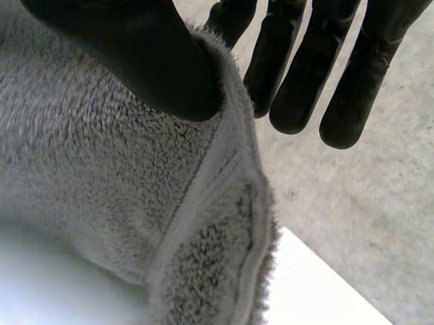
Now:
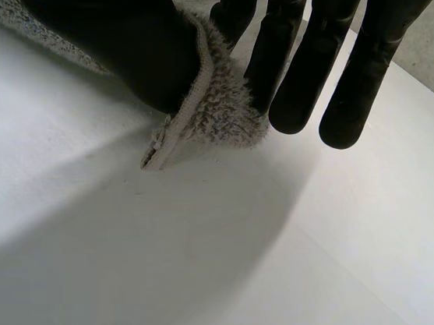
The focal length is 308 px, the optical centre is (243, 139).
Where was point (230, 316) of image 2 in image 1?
out of view
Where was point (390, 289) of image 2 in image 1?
out of view
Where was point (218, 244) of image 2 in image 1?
out of view
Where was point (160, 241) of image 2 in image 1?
out of view
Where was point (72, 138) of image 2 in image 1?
out of view
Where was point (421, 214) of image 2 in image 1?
out of view
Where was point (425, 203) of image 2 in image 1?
out of view
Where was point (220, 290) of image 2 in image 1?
out of view
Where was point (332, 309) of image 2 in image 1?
out of view
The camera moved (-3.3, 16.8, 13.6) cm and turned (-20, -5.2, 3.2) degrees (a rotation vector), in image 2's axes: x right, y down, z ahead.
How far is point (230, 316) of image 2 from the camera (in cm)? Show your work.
Match in image 1: out of view, so can't triangulate
Estimated depth: about 11.6 cm
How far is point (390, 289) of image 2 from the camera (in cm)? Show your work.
Match in image 1: out of view, so can't triangulate
Estimated depth: about 16.5 cm
